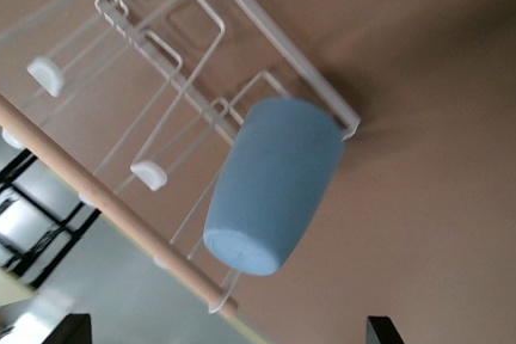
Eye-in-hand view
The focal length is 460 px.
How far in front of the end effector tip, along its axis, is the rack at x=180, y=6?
0.231 meters.
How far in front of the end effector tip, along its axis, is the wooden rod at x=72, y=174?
0.125 meters.
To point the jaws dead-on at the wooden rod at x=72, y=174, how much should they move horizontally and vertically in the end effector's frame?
0.106 meters left and 0.035 meters up.
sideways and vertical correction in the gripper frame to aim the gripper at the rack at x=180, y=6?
0.056 meters left and 0.159 meters up.
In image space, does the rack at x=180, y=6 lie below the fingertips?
No.
